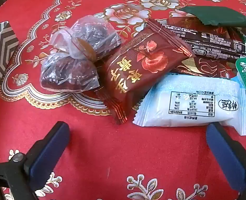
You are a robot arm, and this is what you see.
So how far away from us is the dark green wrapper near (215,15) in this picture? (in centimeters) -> 12.8
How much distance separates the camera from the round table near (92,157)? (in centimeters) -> 11.0
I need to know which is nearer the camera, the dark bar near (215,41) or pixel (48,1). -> dark bar near (215,41)
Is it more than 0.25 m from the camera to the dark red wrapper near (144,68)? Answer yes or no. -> no
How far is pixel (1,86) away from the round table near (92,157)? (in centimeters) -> 13.7
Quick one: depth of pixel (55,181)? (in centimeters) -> 10.2
